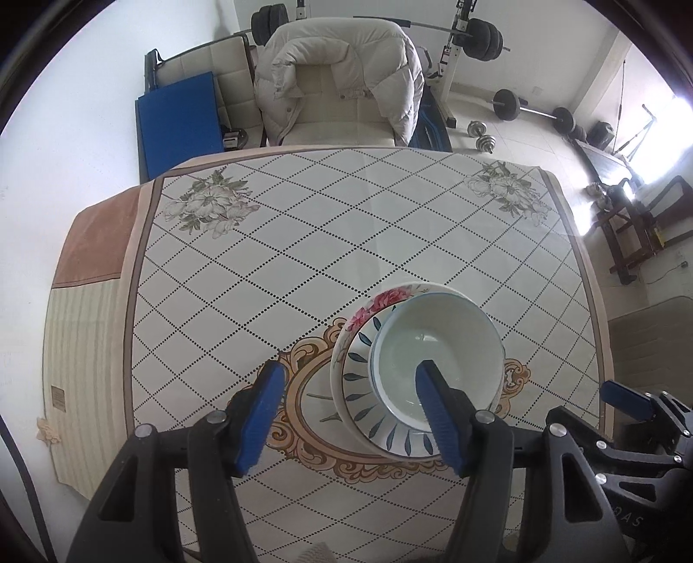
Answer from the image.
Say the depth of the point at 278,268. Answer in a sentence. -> It's about 0.341 m away.
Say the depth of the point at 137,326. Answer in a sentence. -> It's about 0.313 m away.
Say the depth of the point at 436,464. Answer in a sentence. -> It's about 0.267 m away.
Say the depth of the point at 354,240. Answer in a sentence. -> It's about 0.354 m away.
